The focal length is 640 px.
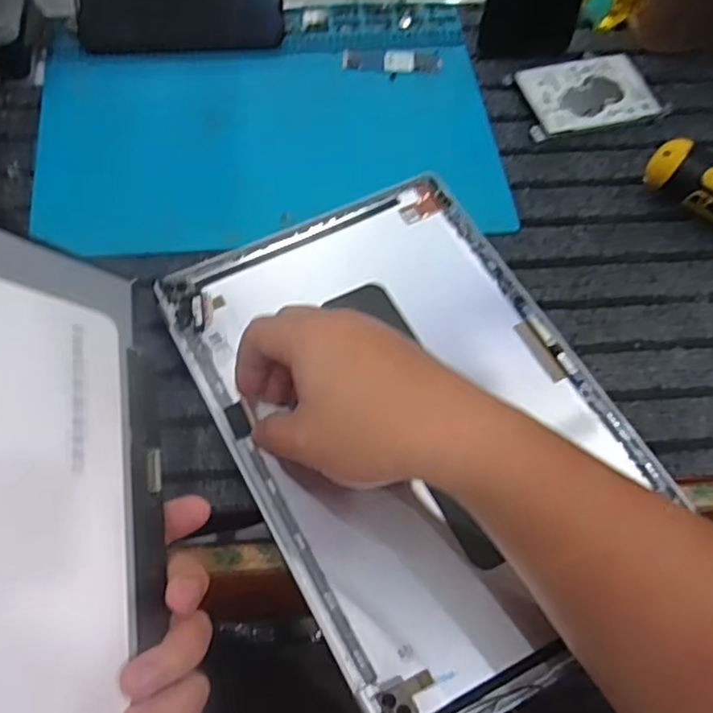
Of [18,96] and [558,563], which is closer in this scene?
[558,563]

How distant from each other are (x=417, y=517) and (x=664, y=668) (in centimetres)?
14.4

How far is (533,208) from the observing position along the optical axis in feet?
1.64

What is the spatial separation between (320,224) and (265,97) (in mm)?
135

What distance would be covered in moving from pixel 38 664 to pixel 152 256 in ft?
0.92

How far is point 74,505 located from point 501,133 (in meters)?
0.42

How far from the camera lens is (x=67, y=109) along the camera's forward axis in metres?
0.48

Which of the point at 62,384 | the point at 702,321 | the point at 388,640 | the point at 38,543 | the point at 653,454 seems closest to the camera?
the point at 38,543

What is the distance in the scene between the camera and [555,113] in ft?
1.76

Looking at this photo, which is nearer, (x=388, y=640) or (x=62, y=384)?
(x=62, y=384)

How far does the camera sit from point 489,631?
34.5cm

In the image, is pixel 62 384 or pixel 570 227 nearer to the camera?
pixel 62 384

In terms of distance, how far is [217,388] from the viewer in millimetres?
393

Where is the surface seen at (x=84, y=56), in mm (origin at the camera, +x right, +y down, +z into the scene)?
(-222, -235, 514)

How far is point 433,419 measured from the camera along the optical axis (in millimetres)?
291

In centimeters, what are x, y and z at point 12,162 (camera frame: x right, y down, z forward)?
(-25.9, -14.2, 46.4)

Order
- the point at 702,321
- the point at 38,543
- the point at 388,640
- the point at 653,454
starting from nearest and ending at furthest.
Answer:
the point at 38,543 < the point at 388,640 < the point at 653,454 < the point at 702,321

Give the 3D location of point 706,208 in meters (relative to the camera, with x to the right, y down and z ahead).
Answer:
(0.233, -0.095, 0.486)

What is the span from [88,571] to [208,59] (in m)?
0.43

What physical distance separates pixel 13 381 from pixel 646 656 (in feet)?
0.95

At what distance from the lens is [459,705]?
32.4 centimetres

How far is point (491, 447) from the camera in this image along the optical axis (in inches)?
11.10

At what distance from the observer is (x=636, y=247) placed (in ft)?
1.61
